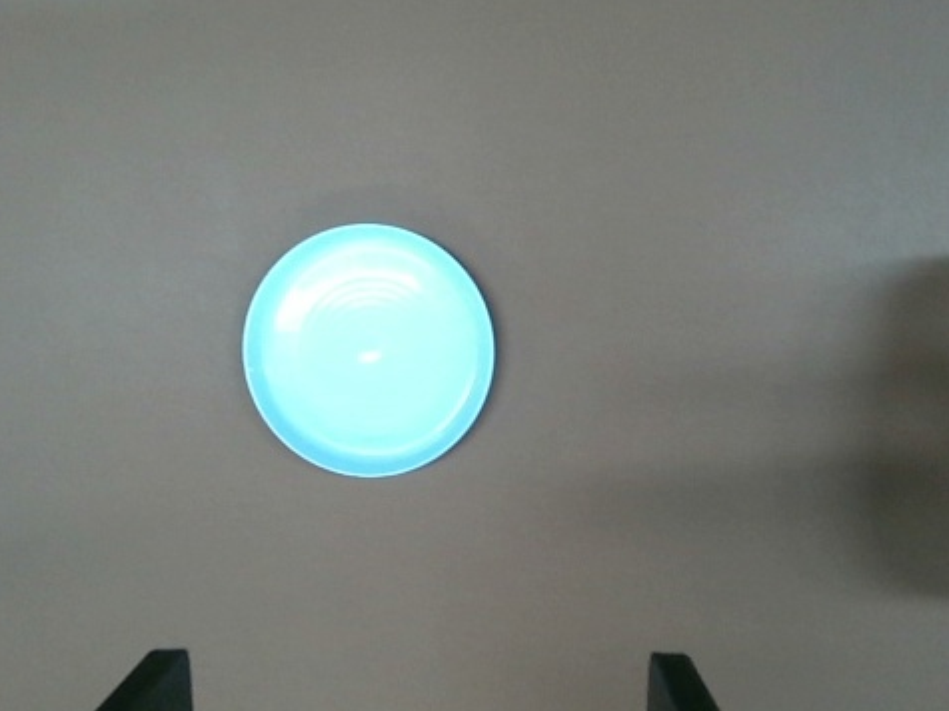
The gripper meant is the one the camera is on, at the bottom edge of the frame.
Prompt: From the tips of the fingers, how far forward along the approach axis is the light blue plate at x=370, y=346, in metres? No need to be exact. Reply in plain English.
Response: Along where the gripper points, the separation between its tips and the light blue plate at x=370, y=346 is 0.42 metres.

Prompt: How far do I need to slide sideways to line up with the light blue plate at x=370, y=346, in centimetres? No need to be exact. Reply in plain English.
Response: The lateral offset of the light blue plate at x=370, y=346 from the gripper fingertips is 6 centimetres to the left.

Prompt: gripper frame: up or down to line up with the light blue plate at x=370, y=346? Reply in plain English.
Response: To aim directly at the light blue plate at x=370, y=346, the end effector must shift, in its own frame, up.

